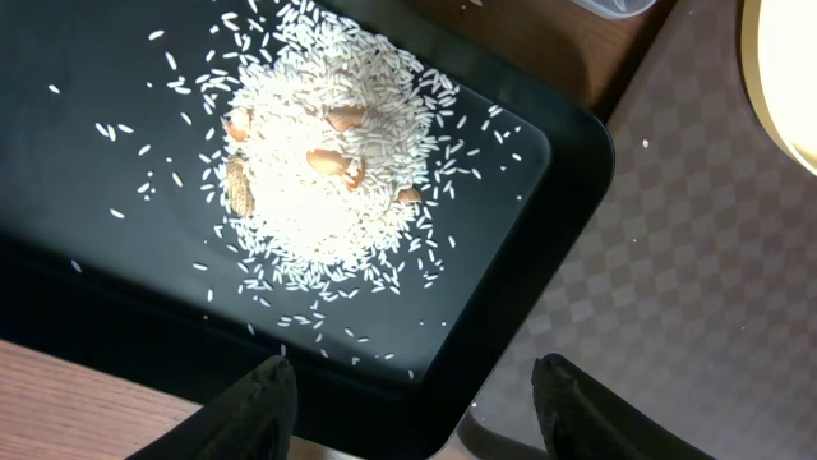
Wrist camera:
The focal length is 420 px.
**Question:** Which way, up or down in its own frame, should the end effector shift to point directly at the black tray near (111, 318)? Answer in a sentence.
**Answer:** It's down in the gripper's frame.

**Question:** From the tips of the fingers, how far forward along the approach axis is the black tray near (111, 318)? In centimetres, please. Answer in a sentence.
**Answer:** The black tray near (111, 318) is 8.4 cm ahead.

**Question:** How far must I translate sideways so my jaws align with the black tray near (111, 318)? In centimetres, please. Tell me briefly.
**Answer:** 14.1 cm left.

